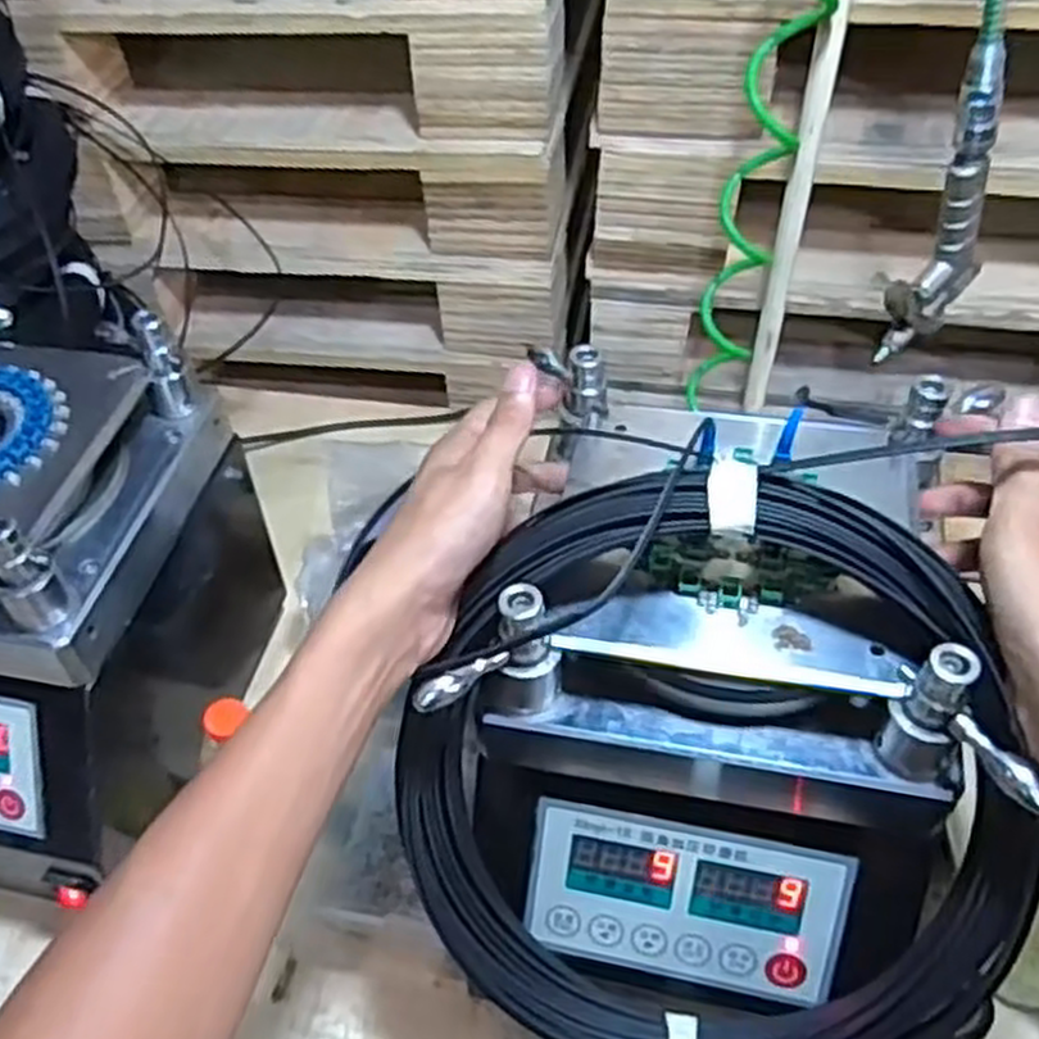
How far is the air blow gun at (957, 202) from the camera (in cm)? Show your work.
Edges: (1002, 41), (884, 363)
Physical span ≈ 20.4 cm
Apparent span = √((1002 − 884)² + (363 − 41)²) = 343 px
Focal length ≈ 1000 px
Distance = focal length × physical span / apparent span = 1000 × 20.4 / 343 = 59.5 cm
